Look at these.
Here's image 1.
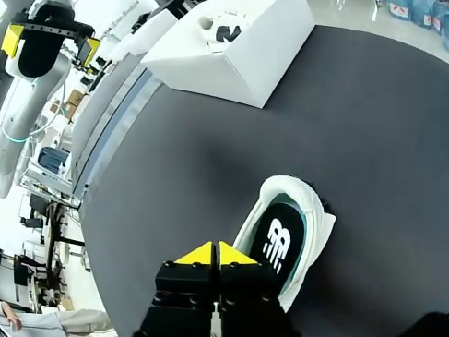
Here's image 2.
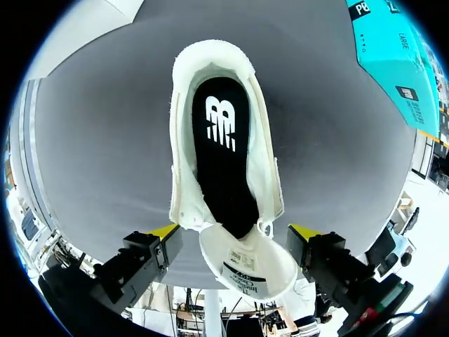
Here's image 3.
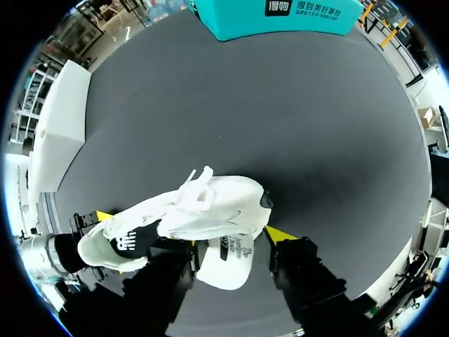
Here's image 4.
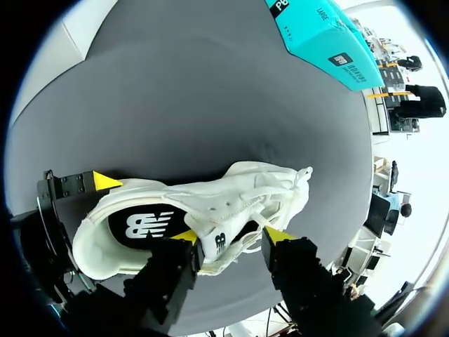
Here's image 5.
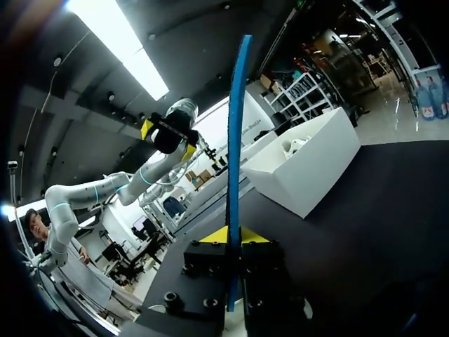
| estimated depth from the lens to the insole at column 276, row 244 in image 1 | 18.8cm |
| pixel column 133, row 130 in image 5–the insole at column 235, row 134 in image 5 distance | 400.8cm |
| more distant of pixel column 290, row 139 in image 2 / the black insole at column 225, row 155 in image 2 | pixel column 290, row 139 in image 2 |
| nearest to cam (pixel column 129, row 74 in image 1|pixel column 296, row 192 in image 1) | pixel column 296, row 192 in image 1 |
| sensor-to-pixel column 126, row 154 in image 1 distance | 58.2cm |
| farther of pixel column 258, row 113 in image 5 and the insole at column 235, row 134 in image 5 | pixel column 258, row 113 in image 5 |
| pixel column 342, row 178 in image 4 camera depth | 35.0cm |
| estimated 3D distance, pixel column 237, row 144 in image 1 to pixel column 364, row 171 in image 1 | 22.0cm |
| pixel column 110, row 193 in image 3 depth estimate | 21.2cm |
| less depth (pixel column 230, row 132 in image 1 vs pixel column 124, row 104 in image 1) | pixel column 230, row 132 in image 1 |
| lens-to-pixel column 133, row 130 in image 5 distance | 297.4cm |
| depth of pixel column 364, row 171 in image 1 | 21.5cm |
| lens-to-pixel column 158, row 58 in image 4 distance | 14.1cm |
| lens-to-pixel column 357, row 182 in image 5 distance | 25.2cm |
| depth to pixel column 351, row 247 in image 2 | 40.3cm |
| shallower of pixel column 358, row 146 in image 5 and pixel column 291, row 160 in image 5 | pixel column 291, row 160 in image 5 |
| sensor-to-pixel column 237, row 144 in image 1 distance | 34.8cm |
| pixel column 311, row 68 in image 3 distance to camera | 19.4cm |
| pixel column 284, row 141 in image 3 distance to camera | 19.6cm |
